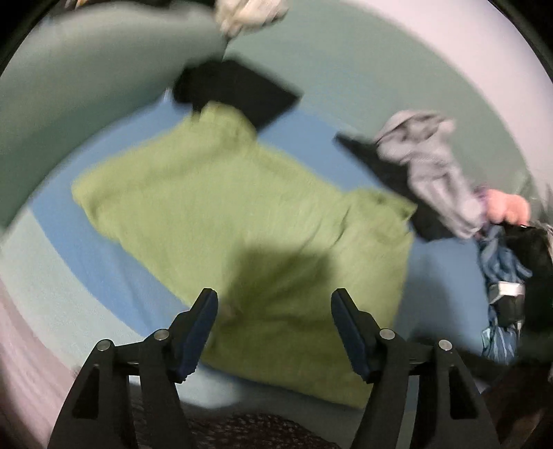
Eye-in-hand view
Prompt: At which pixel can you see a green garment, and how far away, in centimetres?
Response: 242,221, 20 centimeters

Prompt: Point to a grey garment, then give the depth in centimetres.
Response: 429,166, 34 centimeters

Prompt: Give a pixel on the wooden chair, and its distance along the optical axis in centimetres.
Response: Not visible

